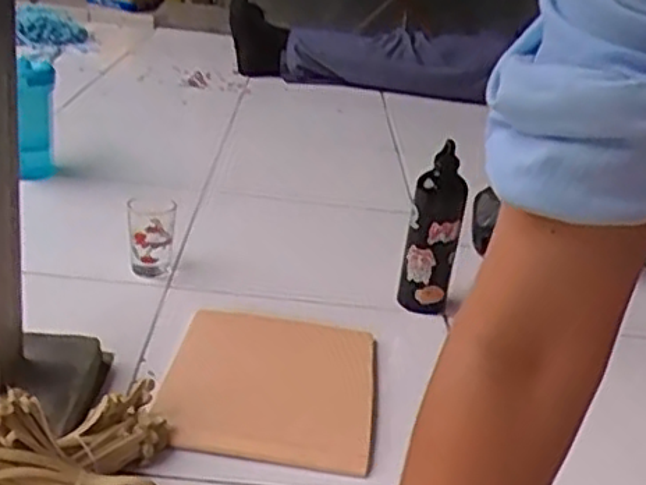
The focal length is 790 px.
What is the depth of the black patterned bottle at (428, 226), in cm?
110.0
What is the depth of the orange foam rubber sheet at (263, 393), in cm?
93.1
